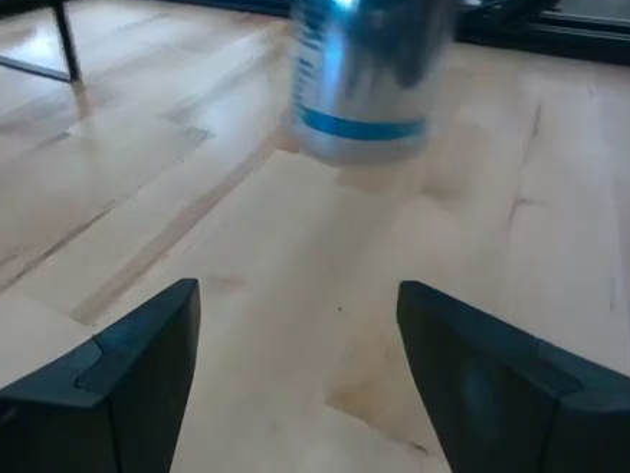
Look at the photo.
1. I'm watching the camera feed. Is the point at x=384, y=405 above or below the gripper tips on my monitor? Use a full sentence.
The point at x=384, y=405 appears below the gripper tips in the picture.
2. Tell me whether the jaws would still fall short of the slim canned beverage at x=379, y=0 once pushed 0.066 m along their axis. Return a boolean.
True
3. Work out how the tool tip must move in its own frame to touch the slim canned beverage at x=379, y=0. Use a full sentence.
Using the gripper's own axes, the move from the fingertips to the slim canned beverage at x=379, y=0 is 1.8 in right, 3.0 in up and 5.5 in forward.
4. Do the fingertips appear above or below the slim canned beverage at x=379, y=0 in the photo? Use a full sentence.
In the photo, the fingertips are below the slim canned beverage at x=379, y=0.
